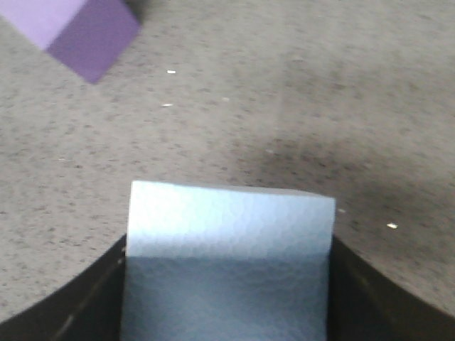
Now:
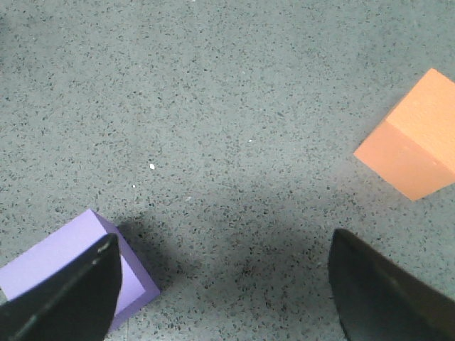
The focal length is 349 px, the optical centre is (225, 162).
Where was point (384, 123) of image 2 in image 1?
out of view
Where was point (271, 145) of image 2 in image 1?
out of view
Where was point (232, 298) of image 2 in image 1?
out of view
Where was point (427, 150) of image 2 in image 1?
out of view
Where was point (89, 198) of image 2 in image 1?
out of view
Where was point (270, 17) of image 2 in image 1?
out of view
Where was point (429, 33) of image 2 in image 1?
out of view
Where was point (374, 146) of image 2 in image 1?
out of view
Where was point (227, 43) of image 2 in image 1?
out of view
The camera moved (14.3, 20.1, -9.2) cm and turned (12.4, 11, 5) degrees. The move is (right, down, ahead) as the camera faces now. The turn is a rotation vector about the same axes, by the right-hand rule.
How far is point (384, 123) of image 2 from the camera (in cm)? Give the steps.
Same point in image 1: out of view, so can't triangulate
Estimated depth ≈ 24.0 cm
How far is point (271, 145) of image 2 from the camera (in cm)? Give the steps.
Same point in image 1: out of view, so can't triangulate
Estimated depth ≈ 29.3 cm
